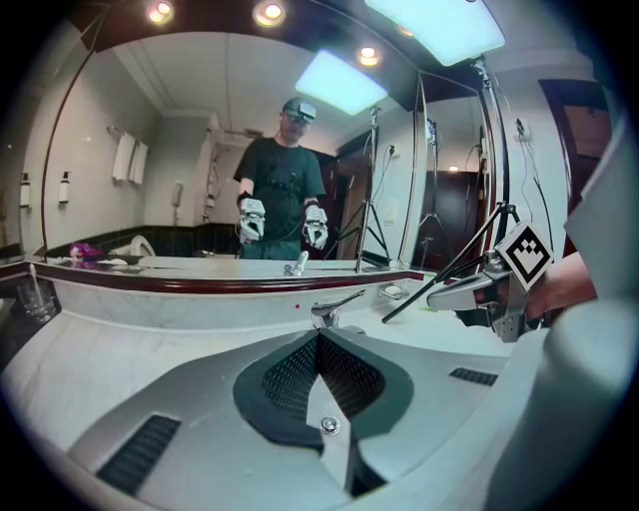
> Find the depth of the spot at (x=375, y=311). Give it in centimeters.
48.4 cm.
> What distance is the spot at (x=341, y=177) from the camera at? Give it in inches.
70.1 in.
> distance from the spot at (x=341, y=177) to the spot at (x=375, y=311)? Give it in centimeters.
175.7 cm.
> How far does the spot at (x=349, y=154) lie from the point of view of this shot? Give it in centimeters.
164.1 cm.
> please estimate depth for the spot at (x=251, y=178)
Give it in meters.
0.749 m.
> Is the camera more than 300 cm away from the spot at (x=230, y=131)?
No.
